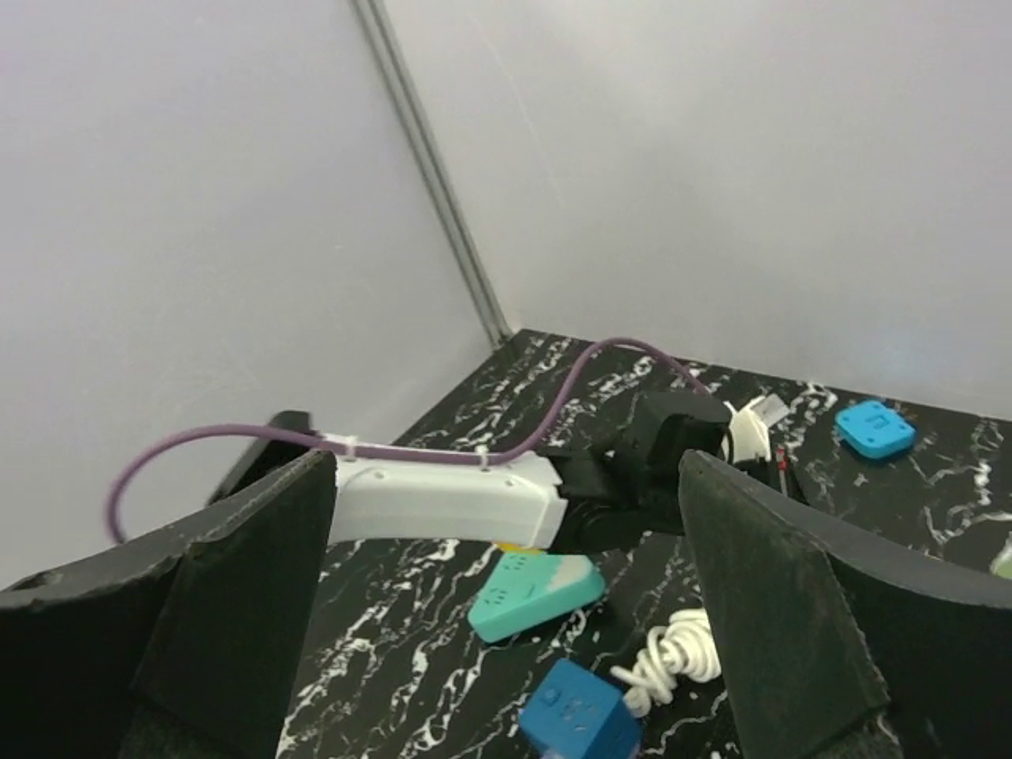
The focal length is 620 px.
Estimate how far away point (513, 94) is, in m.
0.770
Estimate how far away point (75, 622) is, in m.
0.061
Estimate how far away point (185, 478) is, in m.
0.801
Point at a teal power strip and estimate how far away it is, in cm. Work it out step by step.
Location: (532, 589)
Edges: (469, 610), (591, 561)
Size in pixels = √((591 − 469)² + (610 − 561)²) = 131 px
True size ≈ 13.2 cm
Depth = focal length × true size / size in pixels = 620 × 13.2 / 131 = 62.5 cm
